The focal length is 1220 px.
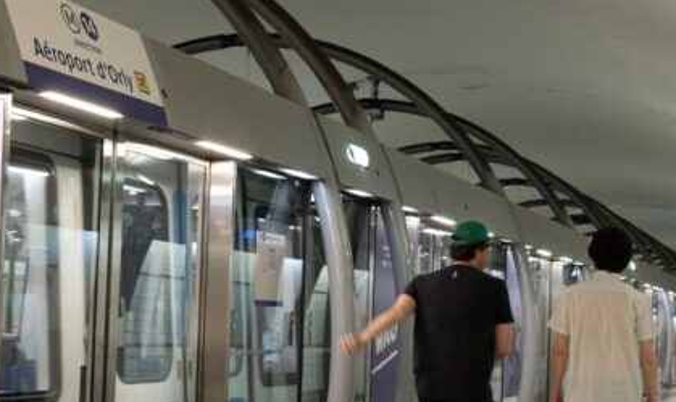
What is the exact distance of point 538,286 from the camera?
16000 mm

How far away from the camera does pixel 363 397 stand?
9796mm

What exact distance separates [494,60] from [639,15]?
3410mm

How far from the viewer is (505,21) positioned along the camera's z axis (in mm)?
12909

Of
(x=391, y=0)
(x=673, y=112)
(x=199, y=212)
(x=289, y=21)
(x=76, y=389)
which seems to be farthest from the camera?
(x=673, y=112)

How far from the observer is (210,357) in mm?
7270

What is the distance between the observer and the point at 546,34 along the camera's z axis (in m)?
13.3

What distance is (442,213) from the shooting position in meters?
11.0

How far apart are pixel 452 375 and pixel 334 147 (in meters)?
2.64

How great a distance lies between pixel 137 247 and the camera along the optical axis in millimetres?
6749

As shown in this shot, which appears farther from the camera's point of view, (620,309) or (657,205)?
(657,205)

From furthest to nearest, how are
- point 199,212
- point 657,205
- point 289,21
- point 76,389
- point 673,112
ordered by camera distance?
point 657,205
point 673,112
point 289,21
point 199,212
point 76,389

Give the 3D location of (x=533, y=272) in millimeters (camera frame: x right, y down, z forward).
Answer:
(2451, 898, 15503)

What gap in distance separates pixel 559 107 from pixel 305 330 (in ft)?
32.4

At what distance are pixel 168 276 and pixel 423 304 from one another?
5.15 feet

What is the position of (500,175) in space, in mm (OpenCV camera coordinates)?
(3277, -510, 24935)

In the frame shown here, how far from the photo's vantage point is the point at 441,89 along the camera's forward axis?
16.4 metres

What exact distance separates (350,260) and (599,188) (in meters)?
21.7

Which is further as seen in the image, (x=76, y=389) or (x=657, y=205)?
(x=657, y=205)

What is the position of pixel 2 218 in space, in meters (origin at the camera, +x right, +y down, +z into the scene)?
(-1.44, 0.07, 5.18)

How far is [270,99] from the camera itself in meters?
7.58

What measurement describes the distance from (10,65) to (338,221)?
359 centimetres

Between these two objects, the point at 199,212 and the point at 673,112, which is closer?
the point at 199,212
